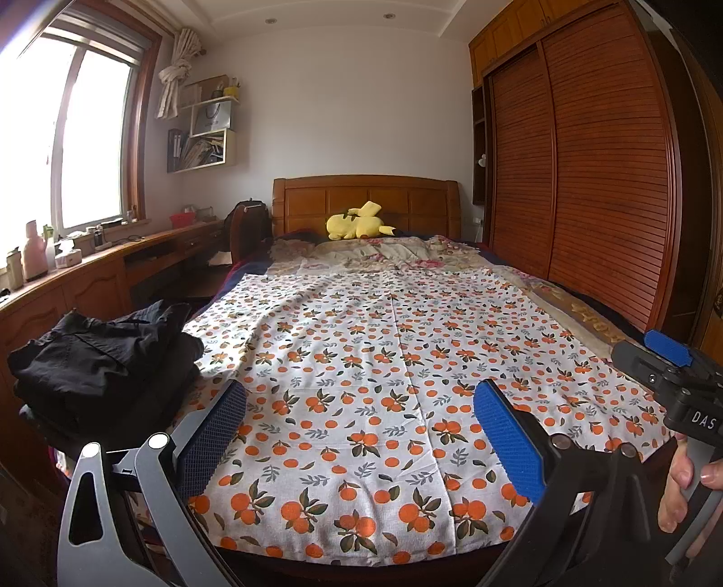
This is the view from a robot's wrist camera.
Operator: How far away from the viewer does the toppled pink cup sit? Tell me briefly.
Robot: I can't spot any toppled pink cup.
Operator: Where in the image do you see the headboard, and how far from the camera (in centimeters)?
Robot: 407,199, 204.7 cm
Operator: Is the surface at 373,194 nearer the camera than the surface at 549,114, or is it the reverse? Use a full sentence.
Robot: Comparing the surface at 373,194 with the surface at 549,114, the nearer to the camera is the surface at 549,114.
